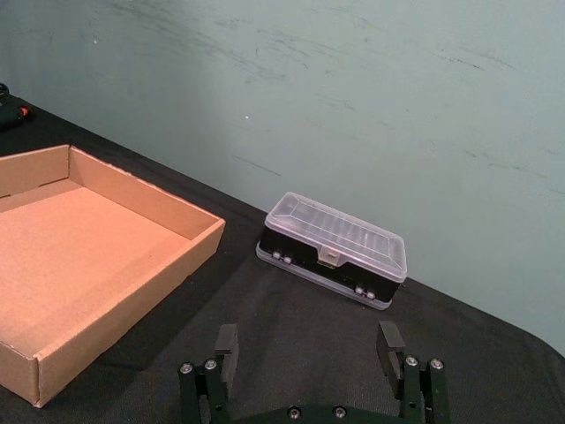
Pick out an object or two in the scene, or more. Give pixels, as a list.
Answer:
- clear-lidded plastic case (335,250)

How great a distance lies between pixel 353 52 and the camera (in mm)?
612

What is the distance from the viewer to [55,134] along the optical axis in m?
0.48

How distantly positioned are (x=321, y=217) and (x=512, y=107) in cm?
40.7

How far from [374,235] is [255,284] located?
155mm

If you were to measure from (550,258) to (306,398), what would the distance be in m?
0.59

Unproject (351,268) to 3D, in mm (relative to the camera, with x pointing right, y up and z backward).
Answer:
(71, -56, -353)

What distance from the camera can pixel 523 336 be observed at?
0.41 meters

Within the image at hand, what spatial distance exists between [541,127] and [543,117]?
15 mm

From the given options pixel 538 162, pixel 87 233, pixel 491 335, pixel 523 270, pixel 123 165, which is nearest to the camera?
pixel 87 233

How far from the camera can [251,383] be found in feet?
0.81

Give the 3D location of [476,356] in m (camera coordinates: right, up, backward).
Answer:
(0.199, -0.147, -0.352)

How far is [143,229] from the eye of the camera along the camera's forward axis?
14.06 inches

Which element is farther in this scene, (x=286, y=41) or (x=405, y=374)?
(x=286, y=41)

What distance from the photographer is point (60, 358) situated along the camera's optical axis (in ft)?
0.61

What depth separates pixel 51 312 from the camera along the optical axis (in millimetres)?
240

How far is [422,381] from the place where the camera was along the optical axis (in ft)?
0.43

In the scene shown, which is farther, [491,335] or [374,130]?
[374,130]
